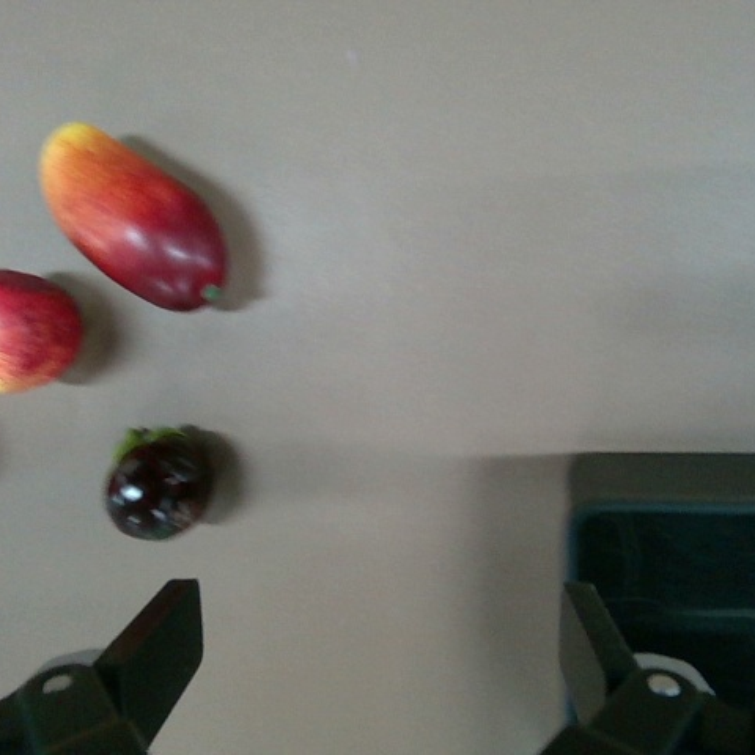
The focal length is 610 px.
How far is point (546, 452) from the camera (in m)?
0.35
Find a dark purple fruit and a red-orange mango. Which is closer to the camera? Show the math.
Dark purple fruit: pixel (158, 483), depth ~ 33.9 cm
Red-orange mango: pixel (134, 214), depth ~ 30.6 cm
Compare the depths: 30.6 < 33.9
Closer to the camera: red-orange mango
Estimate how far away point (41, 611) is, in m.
0.43
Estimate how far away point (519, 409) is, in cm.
34.5
